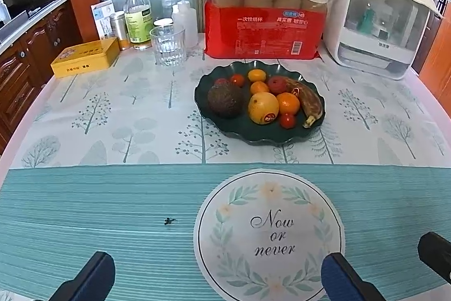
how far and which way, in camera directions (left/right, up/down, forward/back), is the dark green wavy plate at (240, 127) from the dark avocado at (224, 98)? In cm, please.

3 to the right, 4 down, 3 forward

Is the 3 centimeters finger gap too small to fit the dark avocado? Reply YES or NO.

YES

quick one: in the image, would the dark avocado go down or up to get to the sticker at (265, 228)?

down

